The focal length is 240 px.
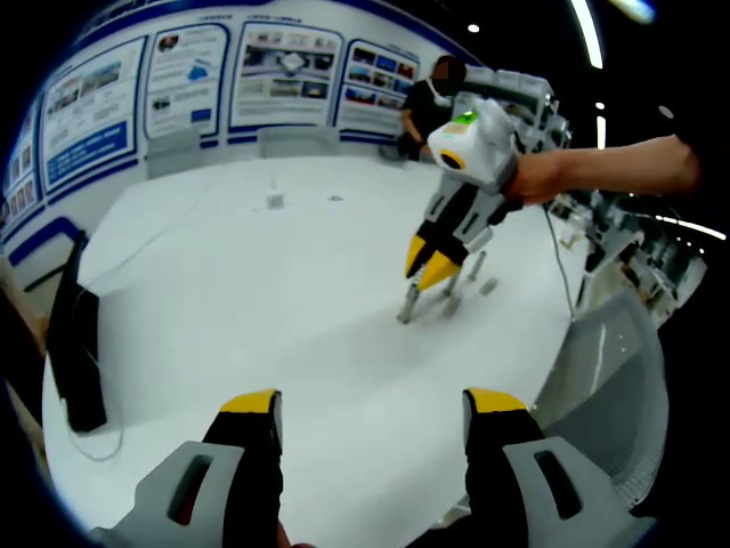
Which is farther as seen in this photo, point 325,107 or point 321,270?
point 325,107

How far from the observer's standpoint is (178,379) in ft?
0.578

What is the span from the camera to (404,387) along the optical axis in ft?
0.757

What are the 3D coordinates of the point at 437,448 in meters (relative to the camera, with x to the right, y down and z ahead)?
(0.064, 0.157, 0.180)

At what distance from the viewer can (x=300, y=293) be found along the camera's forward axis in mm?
311

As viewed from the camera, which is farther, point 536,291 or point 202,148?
point 202,148

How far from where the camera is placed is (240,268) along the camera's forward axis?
326 mm

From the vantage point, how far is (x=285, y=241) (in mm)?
403

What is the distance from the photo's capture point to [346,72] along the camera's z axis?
1682 mm

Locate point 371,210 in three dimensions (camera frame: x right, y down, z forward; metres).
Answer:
(0.007, -0.169, 0.577)

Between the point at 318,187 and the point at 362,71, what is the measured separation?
2.095 metres

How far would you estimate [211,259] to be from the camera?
1.079ft

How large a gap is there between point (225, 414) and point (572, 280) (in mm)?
805

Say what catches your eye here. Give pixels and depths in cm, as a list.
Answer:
- held pin (408, 304): 28.2 cm

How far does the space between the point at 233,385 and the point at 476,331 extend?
1.011 feet

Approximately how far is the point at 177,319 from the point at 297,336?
0.162m

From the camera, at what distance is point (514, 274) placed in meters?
0.469

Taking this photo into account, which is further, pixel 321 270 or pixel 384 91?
pixel 384 91
